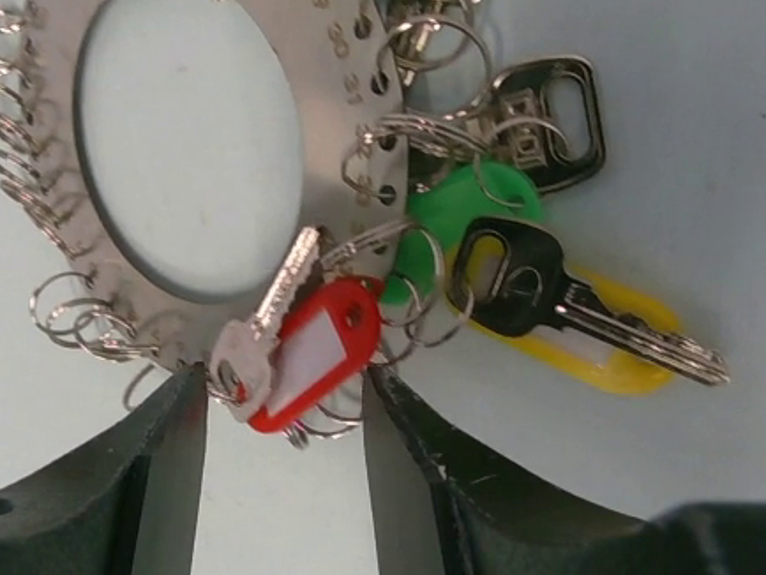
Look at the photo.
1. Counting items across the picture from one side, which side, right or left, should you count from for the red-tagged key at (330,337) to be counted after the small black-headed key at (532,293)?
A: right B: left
A
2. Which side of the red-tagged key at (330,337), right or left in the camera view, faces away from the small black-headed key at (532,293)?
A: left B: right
A
